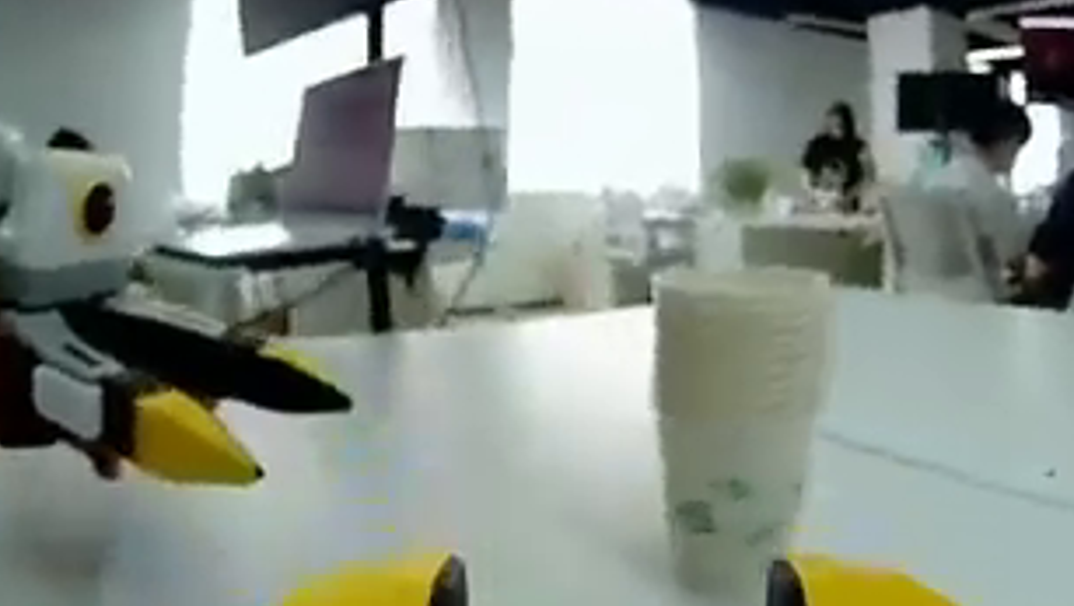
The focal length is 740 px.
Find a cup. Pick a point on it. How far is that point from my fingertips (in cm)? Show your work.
Where the fingertips would meet: at (668, 530), depth ≈ 12.8 cm
Cup: at (746, 338), depth ≈ 26.9 cm
Forward = object depth - fingertip depth = 26.9 - 12.8 = 14.1 cm
Right of the fingertips ≈ 4.0 cm
Down from the fingertips ≈ -1.5 cm
Distance = √(forward² + right² + down²) = √(14.1² + 4.0² + (-1.5)²) = 14.7 cm
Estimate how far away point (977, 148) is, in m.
2.234
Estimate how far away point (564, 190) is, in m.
5.671
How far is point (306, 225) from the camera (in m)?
1.047
